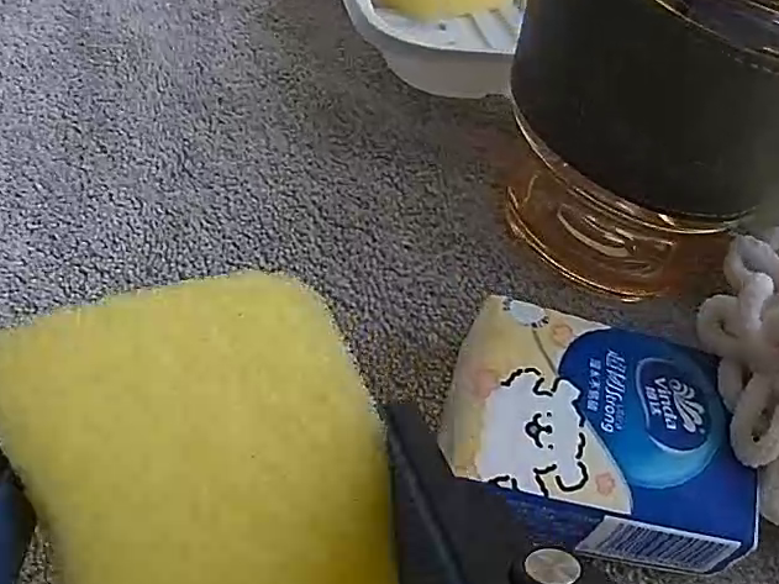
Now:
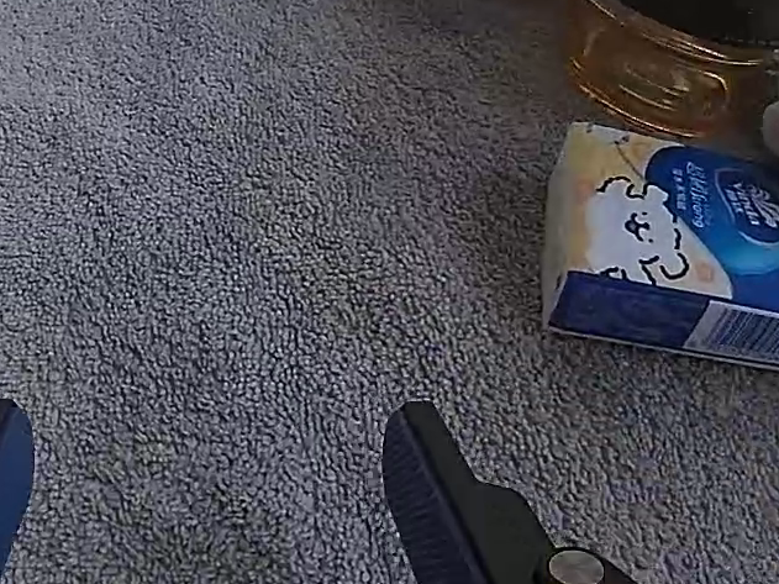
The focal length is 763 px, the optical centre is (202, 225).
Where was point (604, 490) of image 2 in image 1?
out of view
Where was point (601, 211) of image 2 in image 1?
[502, 409]
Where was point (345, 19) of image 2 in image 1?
[272, 133]
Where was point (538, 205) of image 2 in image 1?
[445, 374]
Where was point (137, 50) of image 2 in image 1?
[51, 152]
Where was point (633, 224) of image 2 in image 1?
[535, 426]
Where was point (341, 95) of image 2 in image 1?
[253, 227]
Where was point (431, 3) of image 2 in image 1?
[367, 121]
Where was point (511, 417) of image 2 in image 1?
out of view
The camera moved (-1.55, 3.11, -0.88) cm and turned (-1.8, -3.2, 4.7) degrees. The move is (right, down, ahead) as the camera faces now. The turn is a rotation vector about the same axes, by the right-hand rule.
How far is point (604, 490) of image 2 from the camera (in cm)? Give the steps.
Same point in image 1: out of view, so can't triangulate
Estimated depth: about 13.4 cm
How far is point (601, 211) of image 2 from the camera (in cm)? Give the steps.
Same point in image 1: (502, 409)
Lens distortion: too large to triangulate
Estimated depth: about 15.1 cm
